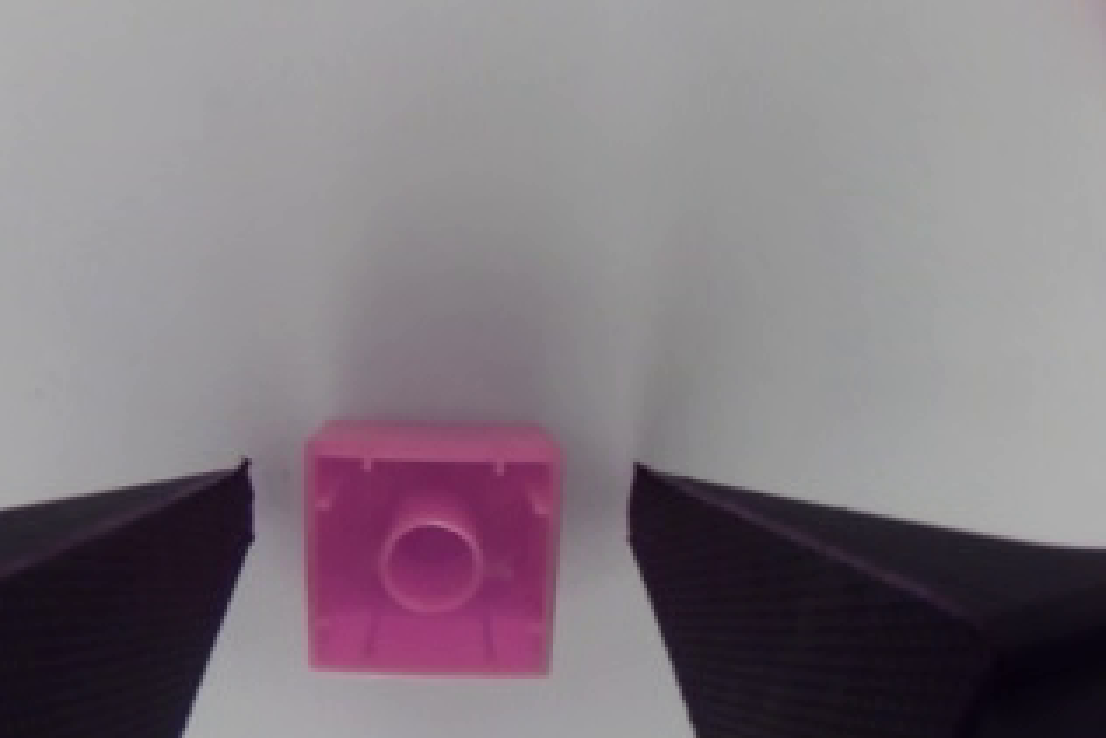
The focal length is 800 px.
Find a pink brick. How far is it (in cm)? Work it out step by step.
Position in the image: (432, 498)
Edges: (309, 549), (554, 549)
Size in the image = 554 - 309 = 245 px
Actual size ≈ 3.2 cm
Distance from the camera = focal length * actual size / size in the image = 800 * 3.2 / 245 = 10.4 cm
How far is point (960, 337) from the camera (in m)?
0.118
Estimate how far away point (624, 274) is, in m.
0.117
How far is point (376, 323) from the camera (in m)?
0.117
